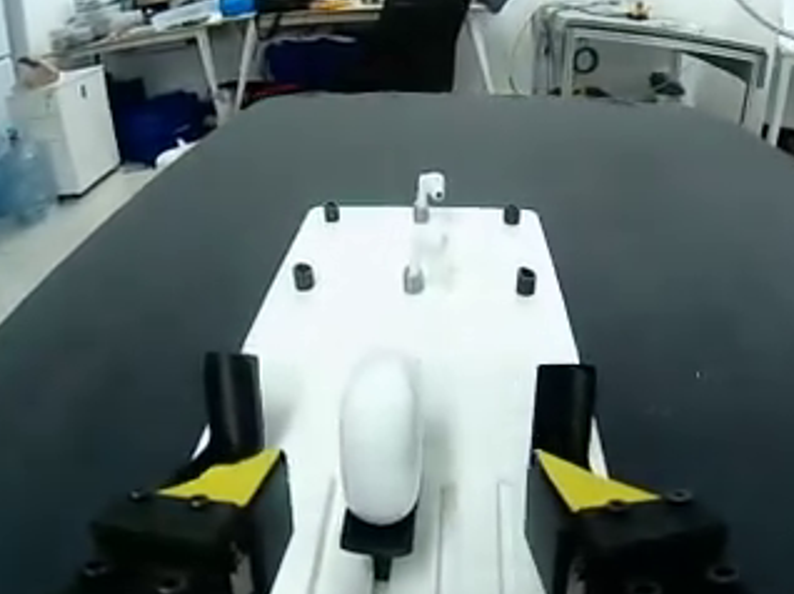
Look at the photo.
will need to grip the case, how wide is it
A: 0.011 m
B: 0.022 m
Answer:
B
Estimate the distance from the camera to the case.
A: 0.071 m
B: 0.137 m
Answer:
B
